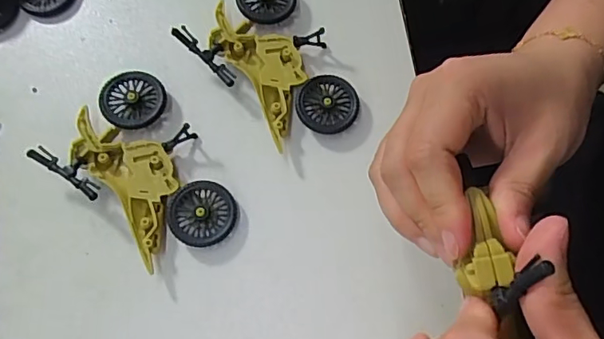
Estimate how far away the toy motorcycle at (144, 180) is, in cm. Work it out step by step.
Edge pixels: (80, 109), (219, 243)
Actual size ~ 11.3 cm
Size in pixels = sqrt((219 - 80)**2 + (243 - 109)**2) = 193 px
Focal length ~ 520 px
Distance = focal length * actual size / size in pixels = 520 * 11.3 / 193 = 30.4 cm
